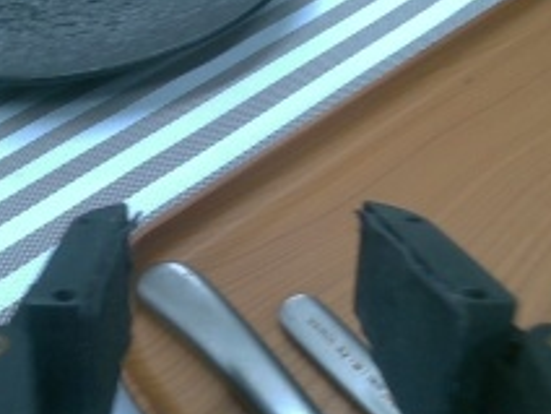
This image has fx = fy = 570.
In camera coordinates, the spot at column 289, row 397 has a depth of 13.3 cm.
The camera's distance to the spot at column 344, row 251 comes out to 16.9 cm.
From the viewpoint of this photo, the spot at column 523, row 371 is 7.2 cm away.
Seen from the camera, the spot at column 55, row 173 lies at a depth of 20.0 cm.
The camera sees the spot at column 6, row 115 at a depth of 22.6 cm.
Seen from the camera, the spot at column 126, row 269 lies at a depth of 9.2 cm.
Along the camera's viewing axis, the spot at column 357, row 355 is 14.3 cm out.
